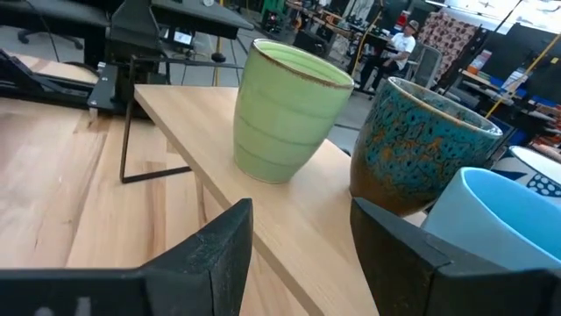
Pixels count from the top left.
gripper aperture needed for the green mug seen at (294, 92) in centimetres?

8

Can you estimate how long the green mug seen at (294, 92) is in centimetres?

12

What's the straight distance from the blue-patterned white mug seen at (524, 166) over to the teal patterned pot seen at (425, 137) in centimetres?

6

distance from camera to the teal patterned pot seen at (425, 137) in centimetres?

21

